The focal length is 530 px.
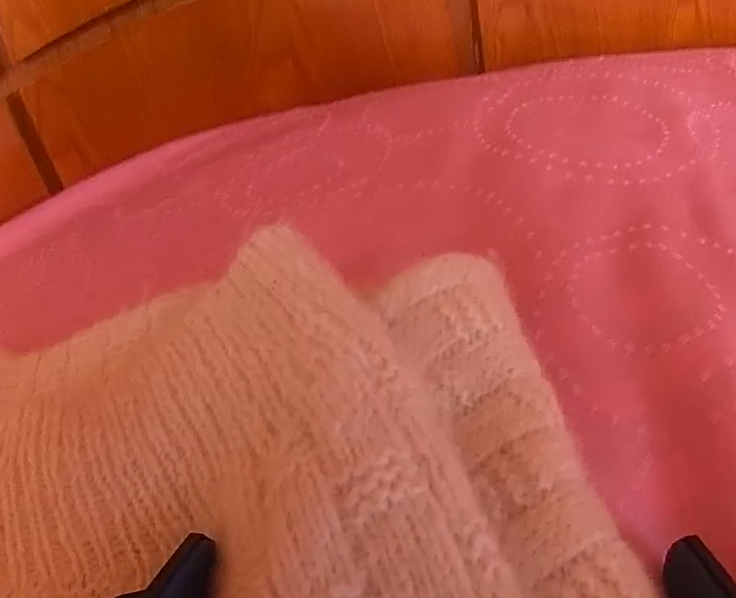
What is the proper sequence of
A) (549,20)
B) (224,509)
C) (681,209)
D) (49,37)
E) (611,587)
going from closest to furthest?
1. (611,587)
2. (224,509)
3. (681,209)
4. (49,37)
5. (549,20)

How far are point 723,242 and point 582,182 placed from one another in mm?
67

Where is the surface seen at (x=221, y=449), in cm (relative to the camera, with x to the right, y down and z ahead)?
(-3.4, 3.3, 11.5)

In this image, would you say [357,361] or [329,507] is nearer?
[329,507]

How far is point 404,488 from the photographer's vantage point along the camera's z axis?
3.69 inches

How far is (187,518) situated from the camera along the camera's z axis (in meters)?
0.11

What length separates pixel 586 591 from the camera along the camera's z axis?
0.08 meters

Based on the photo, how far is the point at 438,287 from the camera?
0.14 m

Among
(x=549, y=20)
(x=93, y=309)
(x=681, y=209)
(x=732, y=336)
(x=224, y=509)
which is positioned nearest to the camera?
(x=224, y=509)

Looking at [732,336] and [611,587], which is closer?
[611,587]

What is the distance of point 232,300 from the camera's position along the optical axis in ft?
0.48

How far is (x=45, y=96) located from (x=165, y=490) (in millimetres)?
402

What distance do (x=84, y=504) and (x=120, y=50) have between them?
377 mm

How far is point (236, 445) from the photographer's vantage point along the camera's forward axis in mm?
114

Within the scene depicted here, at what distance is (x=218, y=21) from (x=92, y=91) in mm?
115

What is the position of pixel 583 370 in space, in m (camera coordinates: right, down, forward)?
(0.059, 0.019, 0.136)

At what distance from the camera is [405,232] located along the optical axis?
0.691ft

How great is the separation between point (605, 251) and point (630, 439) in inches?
3.20

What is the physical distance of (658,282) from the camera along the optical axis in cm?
15.6

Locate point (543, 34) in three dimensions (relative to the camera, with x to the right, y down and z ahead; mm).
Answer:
(147, -246, 424)

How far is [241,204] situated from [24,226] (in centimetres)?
24.6

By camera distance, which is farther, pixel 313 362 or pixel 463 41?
pixel 463 41

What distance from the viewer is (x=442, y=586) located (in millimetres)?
79
